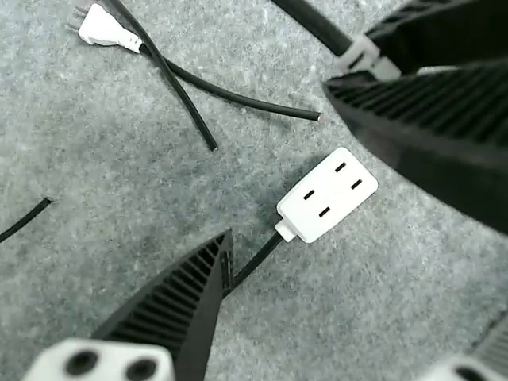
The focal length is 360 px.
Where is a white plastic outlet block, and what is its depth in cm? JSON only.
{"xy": [327, 194], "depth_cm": 18.4}
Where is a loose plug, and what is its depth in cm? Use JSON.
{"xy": [99, 24], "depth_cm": 22.6}
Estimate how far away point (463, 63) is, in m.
0.086
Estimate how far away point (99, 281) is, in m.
0.213
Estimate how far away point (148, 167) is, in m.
0.219
